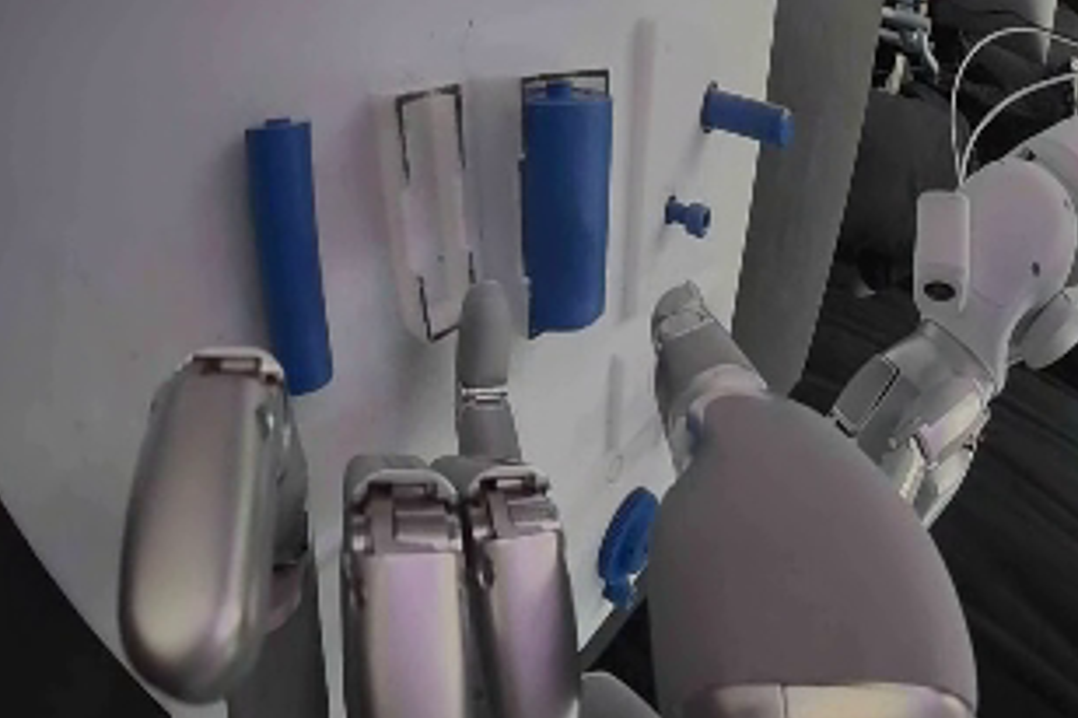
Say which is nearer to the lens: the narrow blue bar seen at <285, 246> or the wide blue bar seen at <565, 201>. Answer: narrow blue bar
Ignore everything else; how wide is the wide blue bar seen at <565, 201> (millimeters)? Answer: 25
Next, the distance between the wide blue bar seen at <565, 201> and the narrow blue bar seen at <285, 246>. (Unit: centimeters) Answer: 7.5
